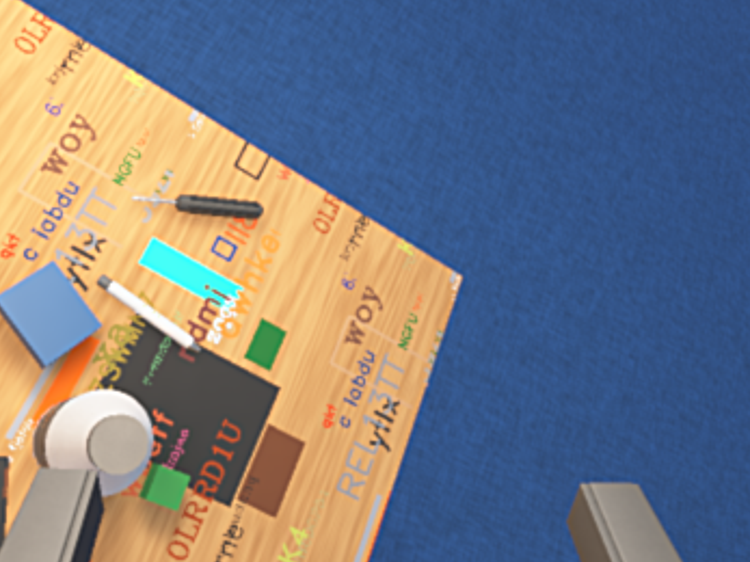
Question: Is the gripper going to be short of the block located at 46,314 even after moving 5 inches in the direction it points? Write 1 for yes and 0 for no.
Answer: 1

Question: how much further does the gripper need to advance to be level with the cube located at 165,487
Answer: 10.3 inches.

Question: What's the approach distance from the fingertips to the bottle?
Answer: 6.6 inches.

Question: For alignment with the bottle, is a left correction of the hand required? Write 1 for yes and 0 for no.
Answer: 1

